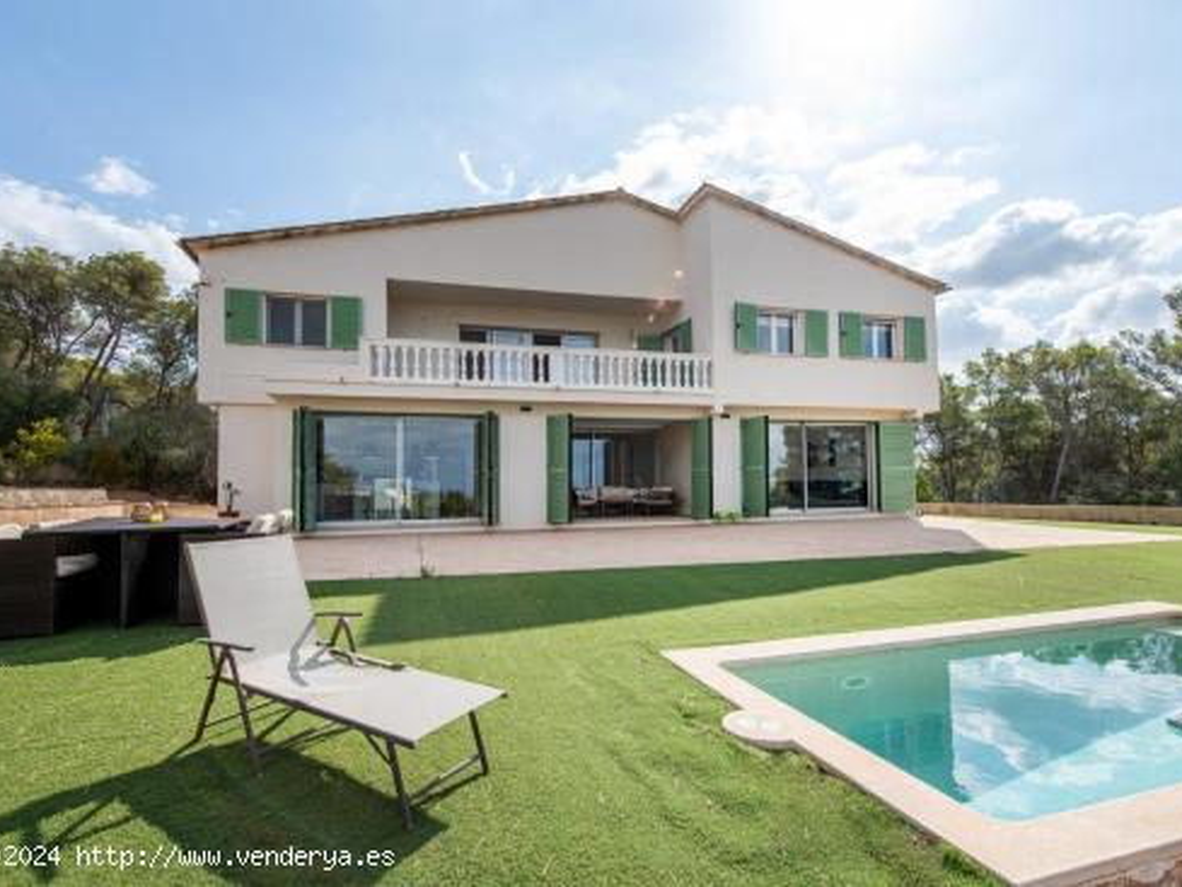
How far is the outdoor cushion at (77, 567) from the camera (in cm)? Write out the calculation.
Edges: (55, 567), (99, 563)
Physical span ~ 35.5 cm
Apparent span = sqrt((99 - 55)**2 + (567 - 563)**2) = 44 px
Focal length ~ 610 px
Depth = focal length * physical span / apparent span = 610 * 35.5 / 44 = 492.2 cm
